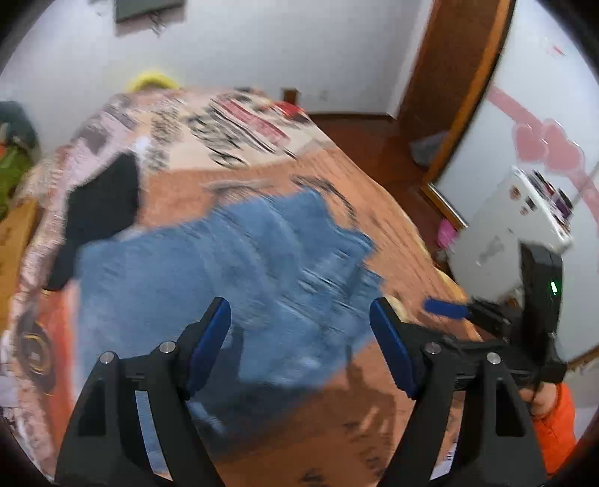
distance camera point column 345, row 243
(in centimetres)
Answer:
28.4
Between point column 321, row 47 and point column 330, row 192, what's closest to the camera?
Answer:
point column 330, row 192
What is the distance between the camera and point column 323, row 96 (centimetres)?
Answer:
161.4
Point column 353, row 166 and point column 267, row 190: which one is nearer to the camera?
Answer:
point column 267, row 190
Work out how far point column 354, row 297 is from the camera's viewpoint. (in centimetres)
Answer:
24.3
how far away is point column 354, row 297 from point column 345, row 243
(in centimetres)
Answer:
7.2
